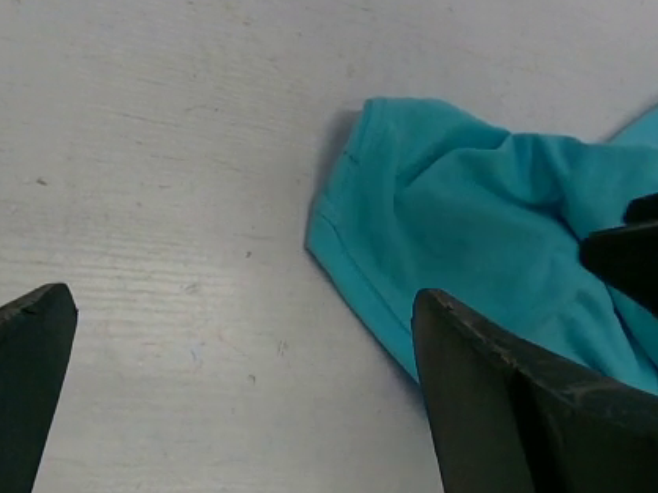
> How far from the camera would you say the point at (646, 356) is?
Its depth is about 375 mm.
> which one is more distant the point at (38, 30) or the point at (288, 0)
I think the point at (288, 0).
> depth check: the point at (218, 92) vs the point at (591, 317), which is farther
The point at (591, 317).
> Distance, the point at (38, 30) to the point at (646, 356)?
Around 365 mm.
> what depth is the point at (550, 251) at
The camera is 343 mm from the point at (550, 251).
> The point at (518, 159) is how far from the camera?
About 345 mm from the camera.
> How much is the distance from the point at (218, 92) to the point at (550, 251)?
Somewhere around 194 mm.
